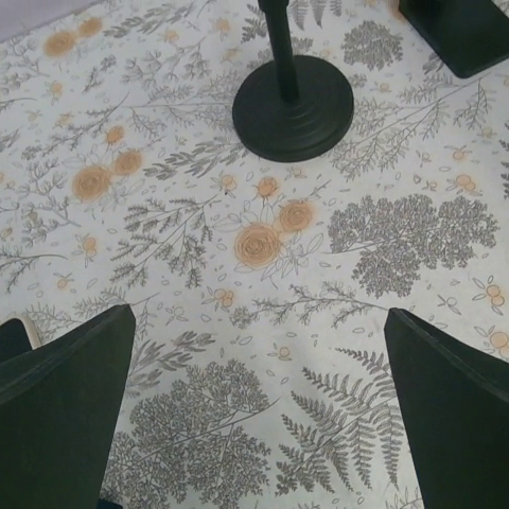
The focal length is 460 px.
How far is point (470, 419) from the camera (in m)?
0.09
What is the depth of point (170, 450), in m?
0.34
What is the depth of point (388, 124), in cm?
40.6
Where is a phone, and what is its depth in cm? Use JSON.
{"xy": [12, 339], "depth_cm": 38.2}
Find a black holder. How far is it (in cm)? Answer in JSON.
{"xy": [293, 108], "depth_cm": 40.6}
